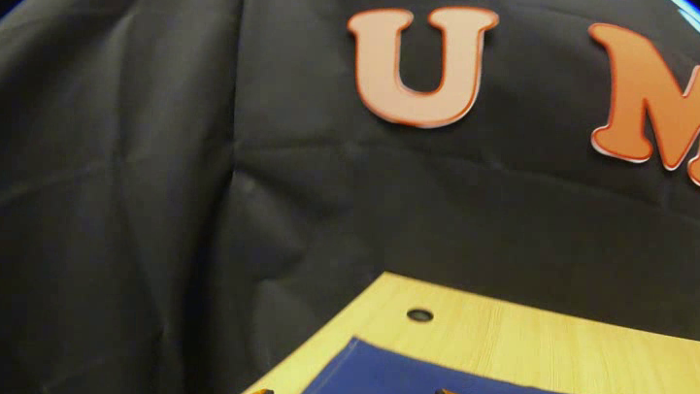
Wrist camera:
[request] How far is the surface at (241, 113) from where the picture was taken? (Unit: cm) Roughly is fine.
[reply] 79 cm
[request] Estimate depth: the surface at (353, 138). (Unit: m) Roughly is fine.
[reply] 0.68 m
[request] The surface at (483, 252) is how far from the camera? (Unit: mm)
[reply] 614 mm
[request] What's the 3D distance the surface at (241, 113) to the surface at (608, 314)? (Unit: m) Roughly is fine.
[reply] 1.09 m
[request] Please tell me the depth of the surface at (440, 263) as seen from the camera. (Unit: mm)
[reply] 670 mm
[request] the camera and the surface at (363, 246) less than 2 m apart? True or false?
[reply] true
